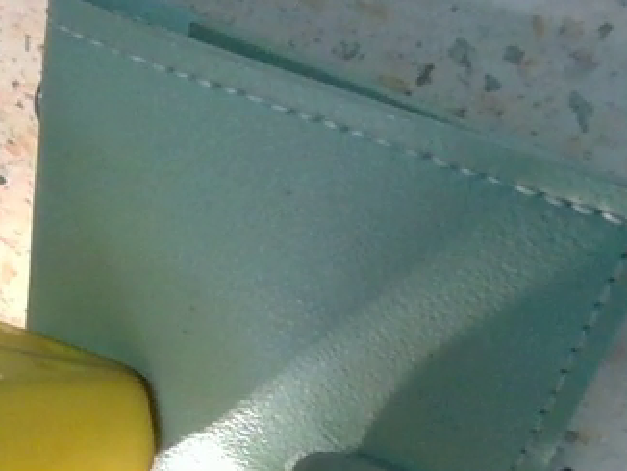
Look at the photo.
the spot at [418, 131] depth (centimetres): 8
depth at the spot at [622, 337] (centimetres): 9
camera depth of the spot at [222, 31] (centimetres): 10
